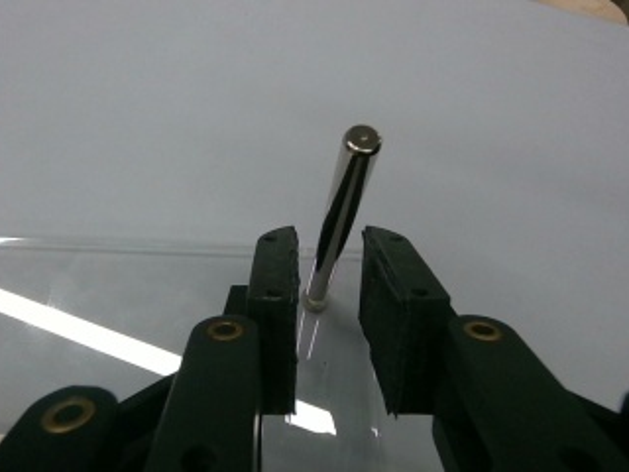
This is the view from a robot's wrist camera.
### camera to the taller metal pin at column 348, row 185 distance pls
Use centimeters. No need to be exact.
That's 6 cm.

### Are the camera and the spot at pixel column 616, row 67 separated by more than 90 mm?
yes

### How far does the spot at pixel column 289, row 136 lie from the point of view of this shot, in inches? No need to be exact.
Depth: 6 in.

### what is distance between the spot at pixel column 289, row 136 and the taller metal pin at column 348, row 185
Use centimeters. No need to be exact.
The distance is about 10 cm.

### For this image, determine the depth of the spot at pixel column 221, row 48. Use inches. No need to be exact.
7 in.

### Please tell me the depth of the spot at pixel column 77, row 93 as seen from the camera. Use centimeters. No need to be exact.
Estimated at 16 cm.

